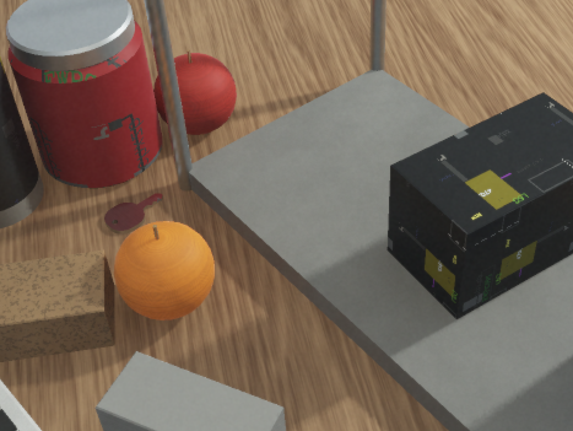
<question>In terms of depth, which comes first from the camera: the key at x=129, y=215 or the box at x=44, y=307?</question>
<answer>the box</answer>
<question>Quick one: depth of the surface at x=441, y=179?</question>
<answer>50.0 cm</answer>
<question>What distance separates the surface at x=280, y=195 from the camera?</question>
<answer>60.3 cm</answer>
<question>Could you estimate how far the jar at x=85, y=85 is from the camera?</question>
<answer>57.6 cm</answer>
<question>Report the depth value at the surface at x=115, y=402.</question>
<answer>43.0 cm</answer>
